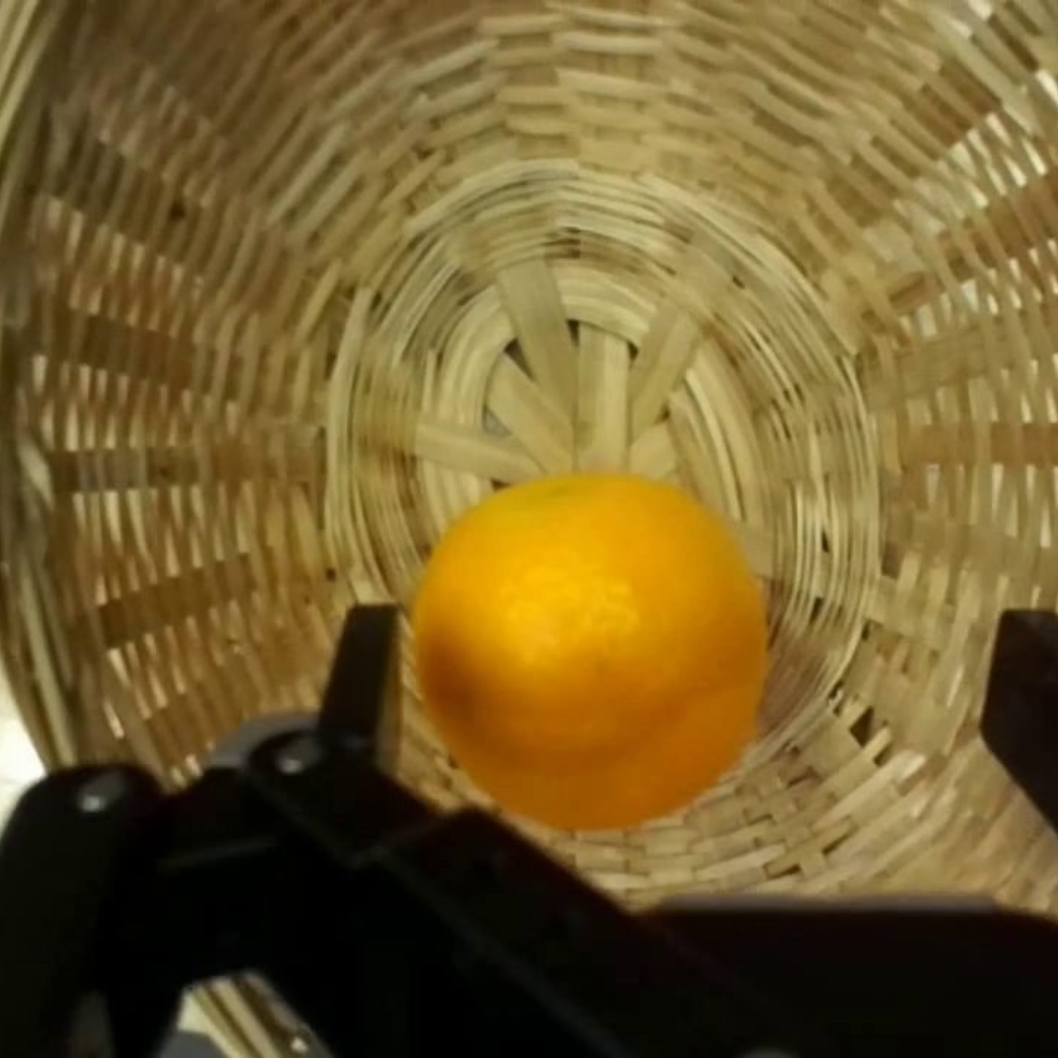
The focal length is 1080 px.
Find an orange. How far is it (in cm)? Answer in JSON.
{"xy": [589, 653], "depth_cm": 15.0}
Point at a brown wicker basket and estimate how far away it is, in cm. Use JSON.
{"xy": [190, 294], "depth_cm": 17.4}
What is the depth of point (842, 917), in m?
0.093
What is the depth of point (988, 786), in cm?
18.0
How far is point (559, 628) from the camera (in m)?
0.151
